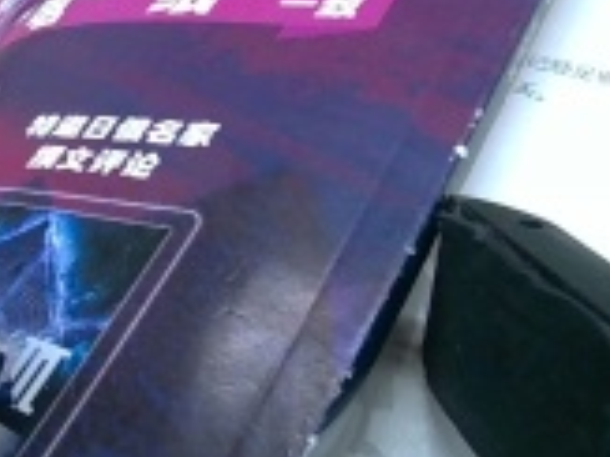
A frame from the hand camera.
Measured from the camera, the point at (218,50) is 12.8 centimeters away.
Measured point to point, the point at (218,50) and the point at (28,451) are 7.0 centimeters apart.
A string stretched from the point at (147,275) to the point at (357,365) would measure 2.7 centimeters.
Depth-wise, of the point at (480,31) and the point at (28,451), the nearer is the point at (28,451).
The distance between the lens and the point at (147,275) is 9.5 centimeters.
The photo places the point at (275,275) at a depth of 9.3 centimeters.
